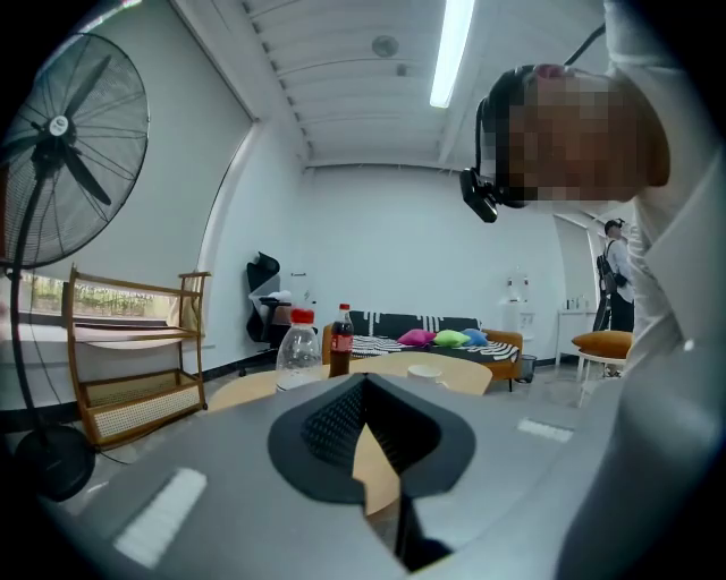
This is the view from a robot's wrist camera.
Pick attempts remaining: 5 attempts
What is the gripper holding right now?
The gripper doesn't appear to be holding anything.
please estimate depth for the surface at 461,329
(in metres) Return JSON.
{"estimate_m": 1.76}
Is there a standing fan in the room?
Yes, there is a large black standing fan.
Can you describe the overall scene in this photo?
This is a bright room with white walls, seen through a fisheye lens from a gripper above a light wooden table with bottles and a white cup on it. Behind the table are a sofa with colourful cushions, a black office chair and a wooden rack, with a large black fan on the left. A person wearing a head-mounted device leans in on the right, and another person stands in the background.
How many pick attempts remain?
5 attempts
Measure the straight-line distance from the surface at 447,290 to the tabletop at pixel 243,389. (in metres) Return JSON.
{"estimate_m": 2.05}
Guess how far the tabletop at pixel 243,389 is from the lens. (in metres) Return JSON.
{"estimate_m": 0.39}
